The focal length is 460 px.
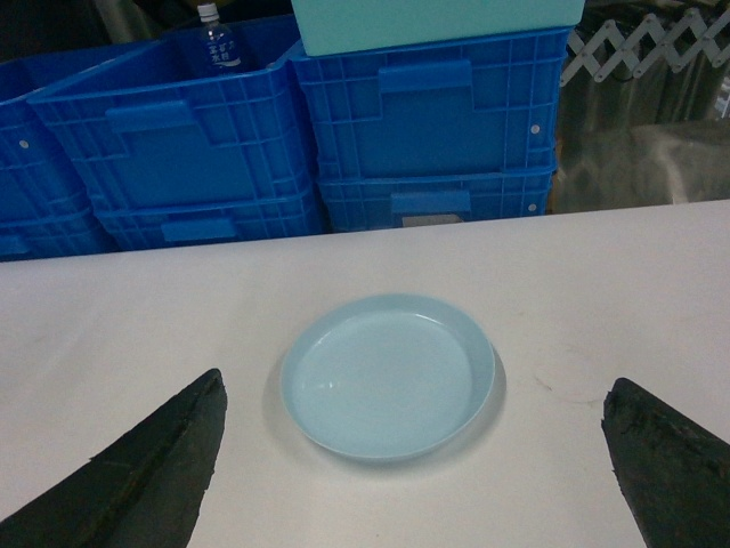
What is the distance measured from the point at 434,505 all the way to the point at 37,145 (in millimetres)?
630

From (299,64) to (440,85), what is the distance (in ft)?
0.538

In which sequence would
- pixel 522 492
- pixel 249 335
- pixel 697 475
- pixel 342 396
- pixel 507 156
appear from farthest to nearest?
pixel 507 156, pixel 249 335, pixel 342 396, pixel 522 492, pixel 697 475

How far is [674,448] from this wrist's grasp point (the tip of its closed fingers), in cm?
4.9

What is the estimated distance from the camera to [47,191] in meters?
0.613

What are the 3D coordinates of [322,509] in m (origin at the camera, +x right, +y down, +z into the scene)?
(-0.035, 0.157, 0.317)

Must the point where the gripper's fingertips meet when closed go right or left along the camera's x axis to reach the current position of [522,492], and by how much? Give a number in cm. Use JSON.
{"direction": "right", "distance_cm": 9.3}

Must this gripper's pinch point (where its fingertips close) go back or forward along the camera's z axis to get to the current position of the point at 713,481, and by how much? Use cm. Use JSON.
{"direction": "back", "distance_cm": 3.0}

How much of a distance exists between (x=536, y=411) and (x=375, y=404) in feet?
0.419

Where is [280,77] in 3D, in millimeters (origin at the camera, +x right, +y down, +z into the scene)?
(-106, -237, 519)

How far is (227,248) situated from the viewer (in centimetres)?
61.3

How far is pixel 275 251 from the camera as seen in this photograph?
0.592 m

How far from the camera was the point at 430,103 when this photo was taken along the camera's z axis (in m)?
0.539

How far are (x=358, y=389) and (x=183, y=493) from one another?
12.50 inches

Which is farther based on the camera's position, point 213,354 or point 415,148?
point 415,148

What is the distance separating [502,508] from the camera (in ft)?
0.997

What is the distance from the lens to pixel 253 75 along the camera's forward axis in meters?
0.501

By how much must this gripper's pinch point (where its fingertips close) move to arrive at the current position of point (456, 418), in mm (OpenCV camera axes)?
(57, 82, 258)

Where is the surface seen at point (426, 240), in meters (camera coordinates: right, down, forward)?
(0.066, -0.055, 0.571)

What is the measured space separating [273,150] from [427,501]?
430 mm

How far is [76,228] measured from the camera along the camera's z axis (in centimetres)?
64.9

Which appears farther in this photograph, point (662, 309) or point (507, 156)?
point (507, 156)

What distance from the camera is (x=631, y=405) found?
0.295 feet

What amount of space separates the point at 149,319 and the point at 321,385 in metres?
0.244

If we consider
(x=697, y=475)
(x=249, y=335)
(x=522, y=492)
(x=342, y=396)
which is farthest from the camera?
(x=249, y=335)

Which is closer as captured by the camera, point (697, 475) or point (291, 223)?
point (697, 475)

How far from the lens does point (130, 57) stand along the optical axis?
0.725m
